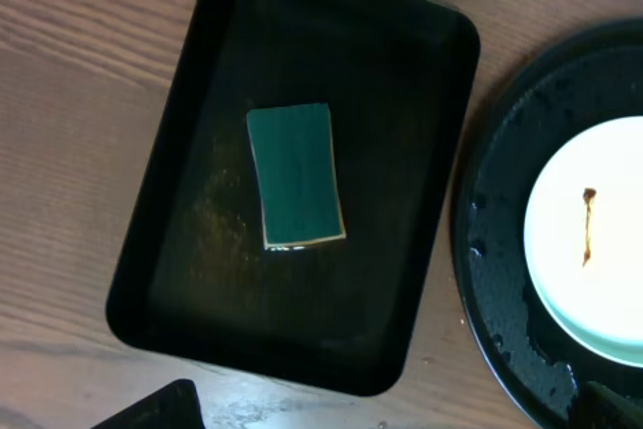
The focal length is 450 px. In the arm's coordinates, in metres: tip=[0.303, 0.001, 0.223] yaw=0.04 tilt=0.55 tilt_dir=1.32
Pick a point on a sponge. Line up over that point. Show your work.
Sponge: at (289, 130)
Where the gripper would land: (328, 315)
Gap right in the picture ≈ -0.029 m
Gap up in the picture ≈ 0.122 m
Picture right, in the arm's axes = (cos(yaw), sin(yaw)) = (cos(0.04), sin(0.04)) = (0.999, 0.040)
Picture up, in the arm's axes = (-sin(yaw), cos(yaw)) = (-0.040, 0.999)
Move = gap right × picture right + gap up × picture up = -0.029 × (0.999, 0.040) + 0.122 × (-0.040, 0.999) = (-0.034, 0.121) m
Target = tip + move = (0.303, 0.001) + (-0.034, 0.121) = (0.269, 0.122) m
Distance to move = √((-0.034)² + 0.121²) = 0.126 m
Lined up before the move (within 0.02 m)? 0.126 ≥ 0.02, so no
